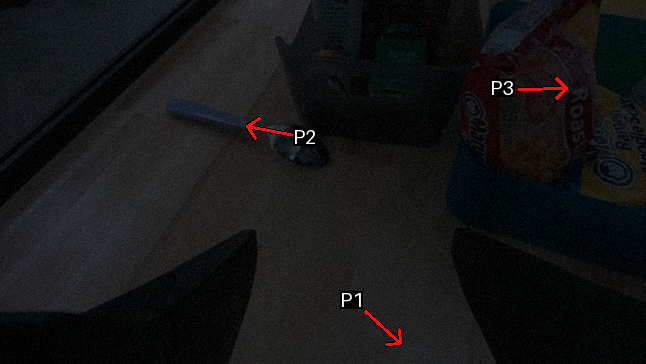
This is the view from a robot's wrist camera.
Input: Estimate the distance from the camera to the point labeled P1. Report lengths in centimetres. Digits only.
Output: 18.8
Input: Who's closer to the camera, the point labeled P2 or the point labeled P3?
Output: point labeled P3
